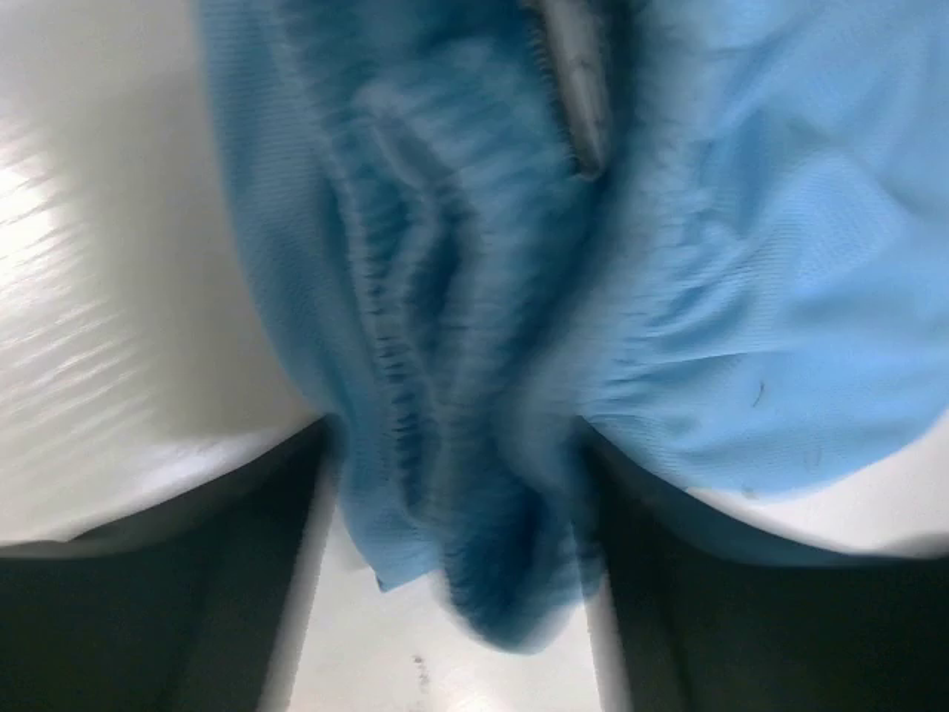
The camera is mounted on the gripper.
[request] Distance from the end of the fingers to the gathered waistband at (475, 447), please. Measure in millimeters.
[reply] About 19 mm straight-line.
